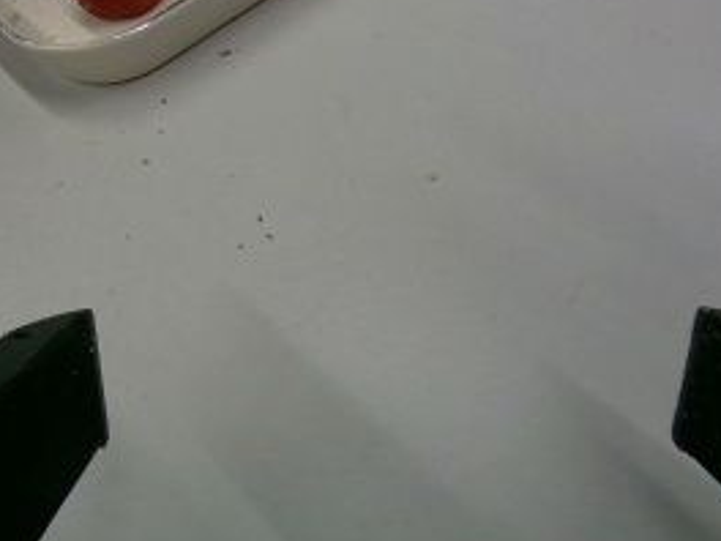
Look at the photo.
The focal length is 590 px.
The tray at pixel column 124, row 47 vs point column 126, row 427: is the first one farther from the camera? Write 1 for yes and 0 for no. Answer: 1
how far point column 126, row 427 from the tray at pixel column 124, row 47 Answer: 0.104 meters
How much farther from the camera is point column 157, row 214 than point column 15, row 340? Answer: 0.072 meters
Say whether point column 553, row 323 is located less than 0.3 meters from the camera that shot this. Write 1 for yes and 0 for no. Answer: 1
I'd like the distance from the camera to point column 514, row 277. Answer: 0.133 meters
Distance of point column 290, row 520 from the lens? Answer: 0.108 meters
